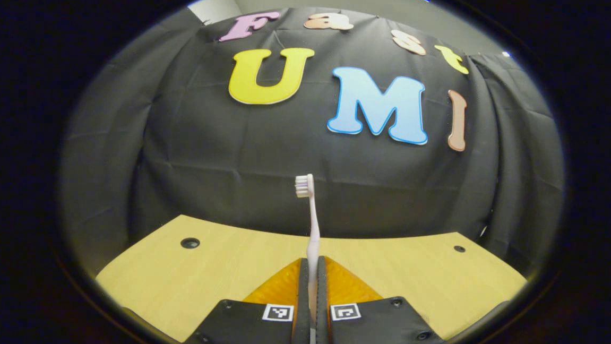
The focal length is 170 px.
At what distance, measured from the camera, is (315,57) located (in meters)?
0.45

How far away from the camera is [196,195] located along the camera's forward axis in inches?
20.42

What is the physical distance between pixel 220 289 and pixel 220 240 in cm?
18.8

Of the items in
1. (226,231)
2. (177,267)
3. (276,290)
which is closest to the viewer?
(276,290)

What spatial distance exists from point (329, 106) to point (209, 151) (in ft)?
1.36

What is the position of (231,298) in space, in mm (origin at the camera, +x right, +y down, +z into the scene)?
(-136, 253, 199)

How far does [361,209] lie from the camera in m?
0.53

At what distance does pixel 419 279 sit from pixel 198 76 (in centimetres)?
98.1

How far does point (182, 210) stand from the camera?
526 millimetres

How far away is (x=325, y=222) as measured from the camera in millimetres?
527

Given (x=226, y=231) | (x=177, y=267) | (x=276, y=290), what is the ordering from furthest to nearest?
1. (x=226, y=231)
2. (x=177, y=267)
3. (x=276, y=290)

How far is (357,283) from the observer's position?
0.255 ft

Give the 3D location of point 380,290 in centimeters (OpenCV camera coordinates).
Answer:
(15.6, 27.5, 24.3)

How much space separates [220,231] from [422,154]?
0.73m

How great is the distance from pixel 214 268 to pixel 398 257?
46.4cm

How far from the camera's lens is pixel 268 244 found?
40.6cm

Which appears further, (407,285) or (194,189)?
(194,189)

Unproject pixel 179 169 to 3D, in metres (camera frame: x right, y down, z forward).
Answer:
(-0.460, -0.019, 0.498)

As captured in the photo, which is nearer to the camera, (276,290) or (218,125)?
(276,290)

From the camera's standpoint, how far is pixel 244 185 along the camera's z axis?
0.52 metres

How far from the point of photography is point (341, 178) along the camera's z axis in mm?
505

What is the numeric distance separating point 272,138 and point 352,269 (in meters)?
0.46

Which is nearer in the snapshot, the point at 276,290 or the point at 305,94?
the point at 276,290
